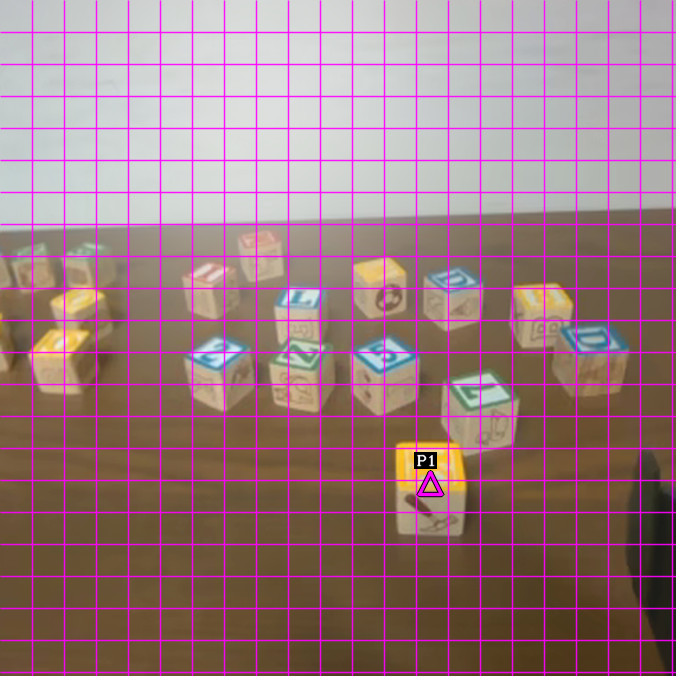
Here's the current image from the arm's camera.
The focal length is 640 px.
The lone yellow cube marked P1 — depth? 28.3 centimetres
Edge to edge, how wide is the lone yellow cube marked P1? 3.0 centimetres
